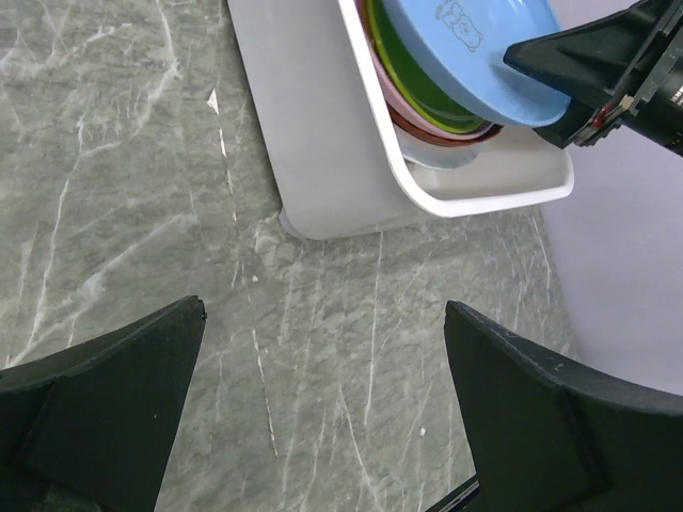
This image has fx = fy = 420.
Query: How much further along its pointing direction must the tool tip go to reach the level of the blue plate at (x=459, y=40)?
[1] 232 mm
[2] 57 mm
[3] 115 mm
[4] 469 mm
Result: 1
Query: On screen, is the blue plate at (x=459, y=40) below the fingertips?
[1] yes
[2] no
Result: 2
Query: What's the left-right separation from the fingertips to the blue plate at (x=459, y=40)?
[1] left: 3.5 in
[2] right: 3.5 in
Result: 2
